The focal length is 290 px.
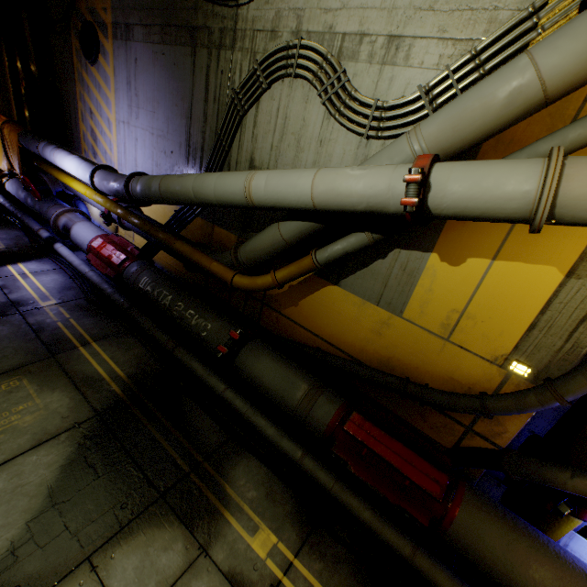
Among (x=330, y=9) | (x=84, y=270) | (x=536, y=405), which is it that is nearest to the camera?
(x=536, y=405)

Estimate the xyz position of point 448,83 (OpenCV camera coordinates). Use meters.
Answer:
(1.69, -2.31, 3.21)

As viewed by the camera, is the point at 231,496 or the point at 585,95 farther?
the point at 231,496

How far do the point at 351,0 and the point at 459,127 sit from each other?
241 cm

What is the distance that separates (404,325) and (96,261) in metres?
6.77

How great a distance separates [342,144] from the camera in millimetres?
4141

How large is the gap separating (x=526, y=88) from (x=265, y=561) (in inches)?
198

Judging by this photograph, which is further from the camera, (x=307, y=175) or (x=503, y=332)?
(x=503, y=332)

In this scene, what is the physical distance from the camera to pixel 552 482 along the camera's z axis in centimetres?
307

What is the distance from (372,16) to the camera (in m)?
3.54

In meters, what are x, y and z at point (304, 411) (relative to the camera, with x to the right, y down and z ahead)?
(0.15, 1.66, 4.14)

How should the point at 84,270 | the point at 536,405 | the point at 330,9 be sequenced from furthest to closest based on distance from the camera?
the point at 84,270
the point at 330,9
the point at 536,405

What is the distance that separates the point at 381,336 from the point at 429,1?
4070mm

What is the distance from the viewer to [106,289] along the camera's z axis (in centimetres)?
612

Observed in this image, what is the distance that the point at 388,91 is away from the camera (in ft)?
12.0

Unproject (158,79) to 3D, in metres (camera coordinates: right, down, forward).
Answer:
(-2.78, -4.40, 6.02)

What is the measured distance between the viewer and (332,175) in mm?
3111

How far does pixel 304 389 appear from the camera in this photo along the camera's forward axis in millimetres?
4273

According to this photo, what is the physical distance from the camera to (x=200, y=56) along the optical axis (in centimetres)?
523

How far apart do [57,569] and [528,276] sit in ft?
18.1

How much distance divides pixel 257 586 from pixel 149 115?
322 inches

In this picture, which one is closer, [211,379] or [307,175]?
[307,175]

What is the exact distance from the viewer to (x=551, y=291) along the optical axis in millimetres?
3205
